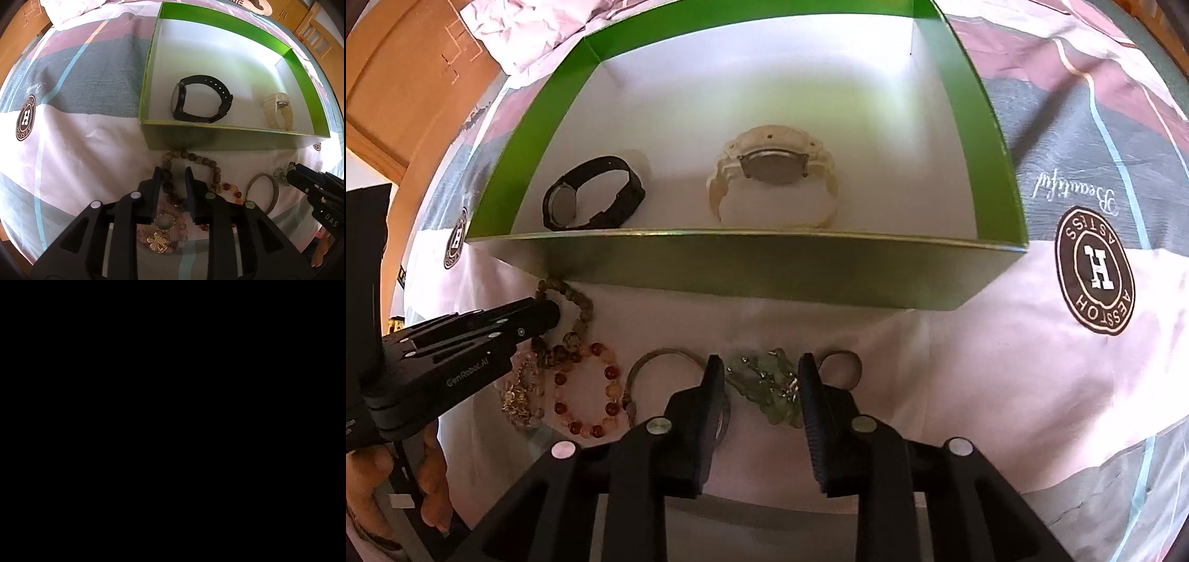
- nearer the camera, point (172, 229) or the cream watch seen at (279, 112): point (172, 229)
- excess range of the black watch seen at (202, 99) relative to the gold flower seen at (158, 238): 2.2 inches
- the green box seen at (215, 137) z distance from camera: 3.5 inches
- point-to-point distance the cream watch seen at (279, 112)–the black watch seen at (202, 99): 5.7 inches
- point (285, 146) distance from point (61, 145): 10.9 inches
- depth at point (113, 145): 5.0 inches
